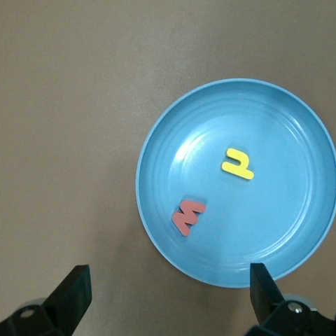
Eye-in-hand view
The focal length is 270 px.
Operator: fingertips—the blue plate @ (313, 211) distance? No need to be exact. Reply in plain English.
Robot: Distance is 0.18 m.
